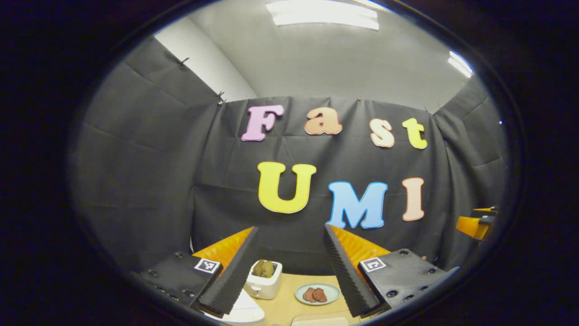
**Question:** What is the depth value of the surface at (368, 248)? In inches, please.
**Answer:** Roughly 3.4 inches.

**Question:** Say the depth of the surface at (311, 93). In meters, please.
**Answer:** Around 2.499 meters.

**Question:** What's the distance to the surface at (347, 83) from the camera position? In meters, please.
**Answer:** It's 2.055 meters away.

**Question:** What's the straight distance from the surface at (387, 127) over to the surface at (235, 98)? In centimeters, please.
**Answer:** Estimated: 222.8 centimeters.

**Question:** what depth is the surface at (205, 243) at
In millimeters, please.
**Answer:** 784 millimeters from the camera.

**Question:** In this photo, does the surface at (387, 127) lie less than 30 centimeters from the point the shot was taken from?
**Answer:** nope

